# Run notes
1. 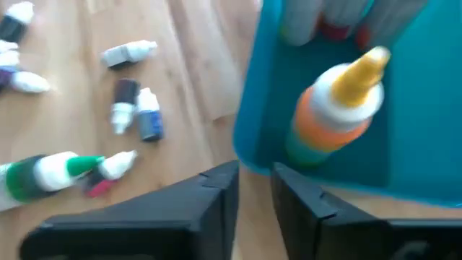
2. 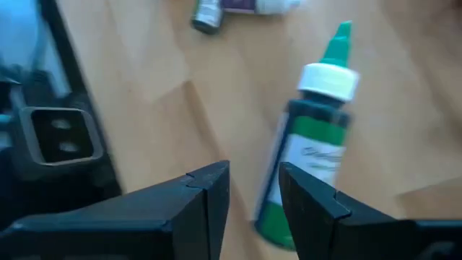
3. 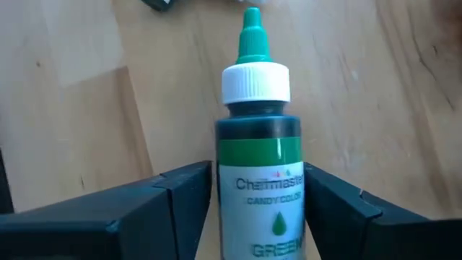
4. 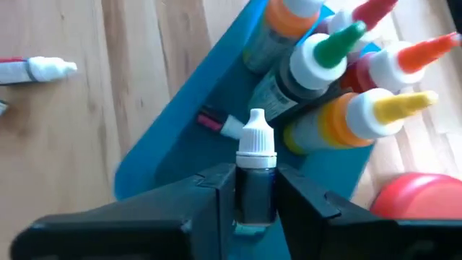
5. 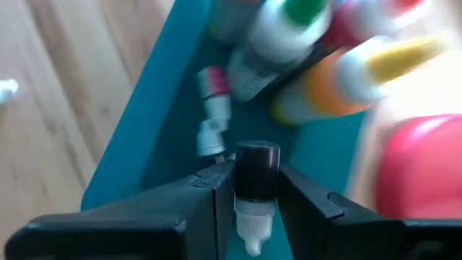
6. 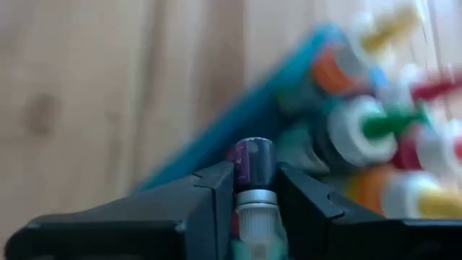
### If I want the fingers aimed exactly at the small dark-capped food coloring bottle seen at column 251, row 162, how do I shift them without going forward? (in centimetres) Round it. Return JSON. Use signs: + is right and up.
{"right_cm": 0, "up_cm": 1}

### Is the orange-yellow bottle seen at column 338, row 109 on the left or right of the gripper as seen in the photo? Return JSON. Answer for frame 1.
{"result": "right"}

